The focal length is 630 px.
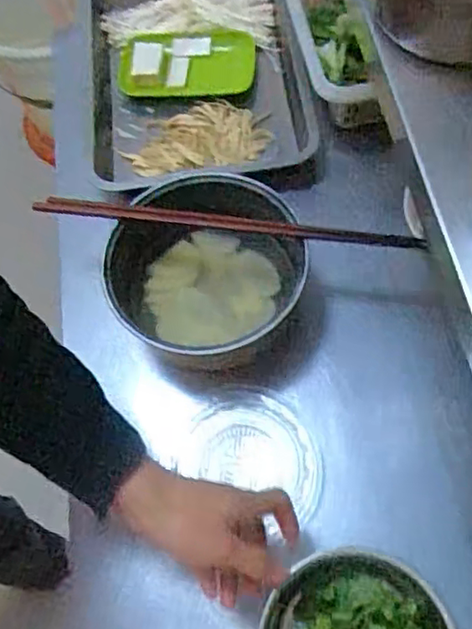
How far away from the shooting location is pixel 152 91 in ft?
2.812

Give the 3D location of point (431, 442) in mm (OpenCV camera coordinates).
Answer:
(198, 130, 644)

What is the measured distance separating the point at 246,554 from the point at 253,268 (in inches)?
13.31

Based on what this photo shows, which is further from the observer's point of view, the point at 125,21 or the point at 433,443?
the point at 125,21

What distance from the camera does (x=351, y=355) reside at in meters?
0.677

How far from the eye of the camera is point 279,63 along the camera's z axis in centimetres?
88.4

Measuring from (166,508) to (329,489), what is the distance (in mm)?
233

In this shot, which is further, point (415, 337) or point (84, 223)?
point (84, 223)

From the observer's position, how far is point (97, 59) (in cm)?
90.3

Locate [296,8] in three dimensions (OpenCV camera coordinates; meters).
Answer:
(0.082, -0.414, 0.844)

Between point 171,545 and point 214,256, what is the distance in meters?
0.350

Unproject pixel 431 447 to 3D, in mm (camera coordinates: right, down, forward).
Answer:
(198, 134, 642)

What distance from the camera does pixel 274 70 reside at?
87.4 cm

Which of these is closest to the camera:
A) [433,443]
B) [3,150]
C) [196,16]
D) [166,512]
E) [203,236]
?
[166,512]

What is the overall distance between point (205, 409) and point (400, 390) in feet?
0.682

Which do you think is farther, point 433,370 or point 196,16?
point 196,16

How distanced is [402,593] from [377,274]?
1.018 feet

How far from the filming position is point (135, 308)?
73.3 centimetres

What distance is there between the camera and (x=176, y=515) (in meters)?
0.474

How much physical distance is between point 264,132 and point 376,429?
40.8cm

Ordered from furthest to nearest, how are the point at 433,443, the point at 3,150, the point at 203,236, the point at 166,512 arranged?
the point at 3,150, the point at 203,236, the point at 433,443, the point at 166,512

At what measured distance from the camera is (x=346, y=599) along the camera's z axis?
0.557 m

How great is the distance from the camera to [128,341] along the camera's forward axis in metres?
0.735
